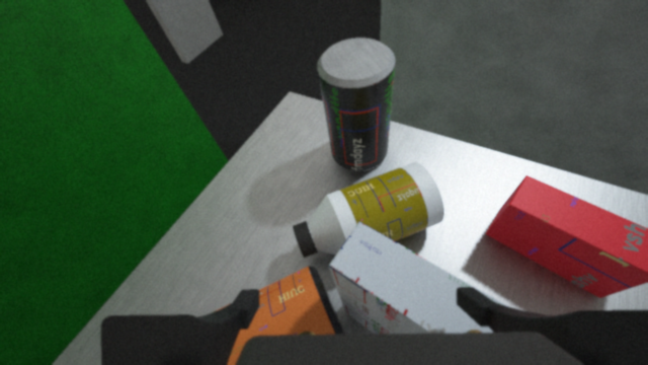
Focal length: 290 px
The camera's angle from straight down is 34 degrees.
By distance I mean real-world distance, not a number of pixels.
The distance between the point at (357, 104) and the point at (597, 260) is 20.7 cm.
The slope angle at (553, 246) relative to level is 90 degrees.
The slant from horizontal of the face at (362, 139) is 90 degrees.
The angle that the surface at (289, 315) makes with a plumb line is 87 degrees.
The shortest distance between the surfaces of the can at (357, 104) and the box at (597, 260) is 12.3 cm.
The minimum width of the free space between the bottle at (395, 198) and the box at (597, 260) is 4.3 cm.
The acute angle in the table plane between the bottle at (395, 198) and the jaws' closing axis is 19 degrees.
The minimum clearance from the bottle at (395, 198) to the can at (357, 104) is 3.2 cm.
